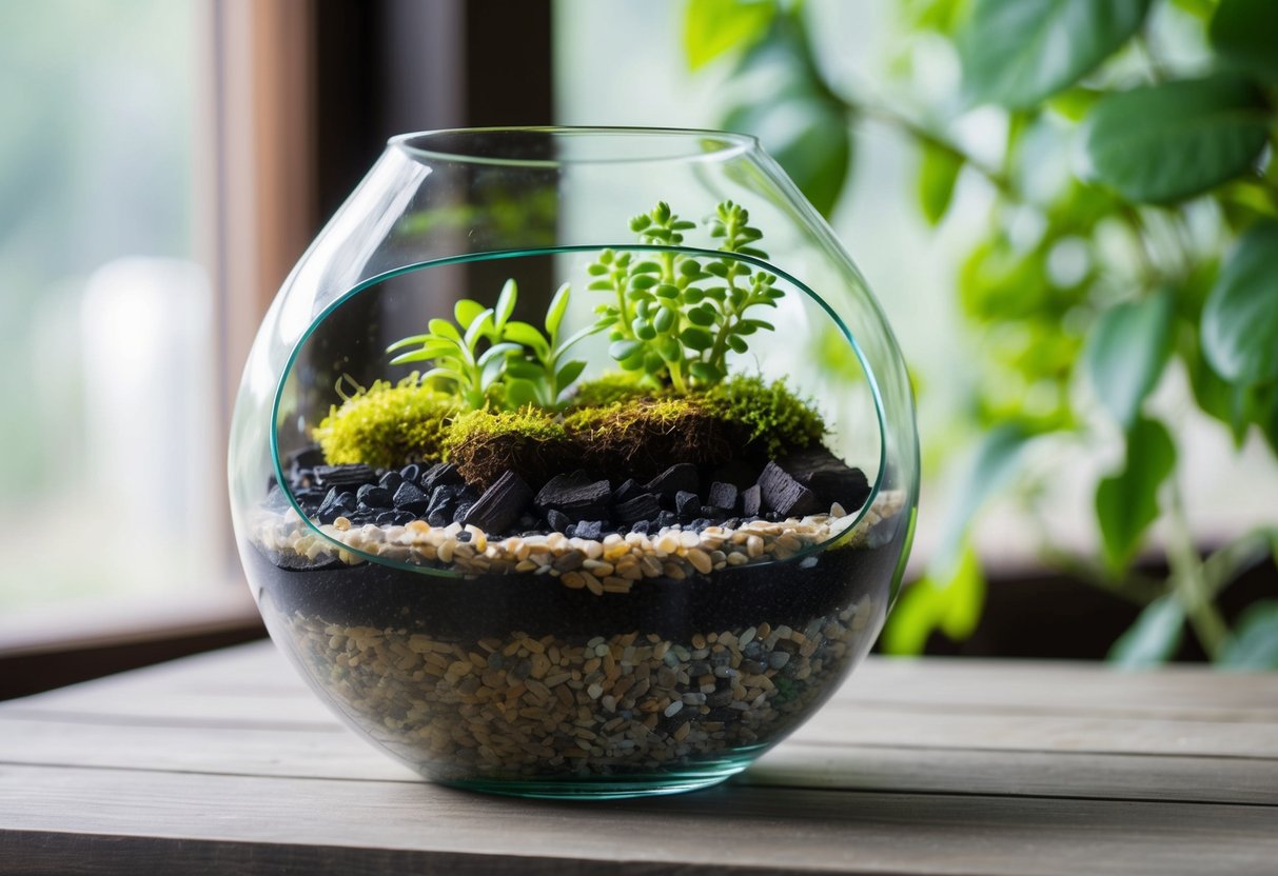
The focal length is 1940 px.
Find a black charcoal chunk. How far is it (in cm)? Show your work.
Pixel: (827, 478)
Endpoints: (785, 456), (867, 498)
Size in the image = sqrt((867 - 785)^2 + (498 - 456)^2) = 92 px
Physical size: about 2.7 cm
Distance from the camera = focal length * physical size / size in the image = 1940 * 2.7 / 92 = 56.9 cm
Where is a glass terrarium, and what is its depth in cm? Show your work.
Pixel: (573, 461)
Endpoints: (516, 793), (629, 134)
Size in the image = sqrt((629 - 516)^2 + (793 - 134)^2) = 669 px
Physical size: about 19.8 cm
Distance from the camera = focal length * physical size / size in the image = 1940 * 19.8 / 669 = 57.4 cm
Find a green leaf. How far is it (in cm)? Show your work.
Pixel: (1175, 137)
Endpoints: (1085, 156), (1266, 118)
Size in the image = sqrt((1266 - 1085)^2 + (156 - 118)^2) = 185 px
Physical size: about 7.4 cm
Distance from the camera = focal length * physical size / size in the image = 1940 * 7.4 / 185 = 77.6 cm
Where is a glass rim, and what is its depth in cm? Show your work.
Pixel: (629, 136)
Endpoints: (386, 145), (757, 143)
Size in the image = sqrt((757 - 386)^2 + (145 - 143)^2) = 371 px
Physical size: about 11.4 cm
Distance from the camera = focal length * physical size / size in the image = 1940 * 11.4 / 371 = 59.6 cm
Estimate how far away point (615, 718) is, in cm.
55.5
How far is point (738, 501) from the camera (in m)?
0.563
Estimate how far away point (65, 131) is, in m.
0.983
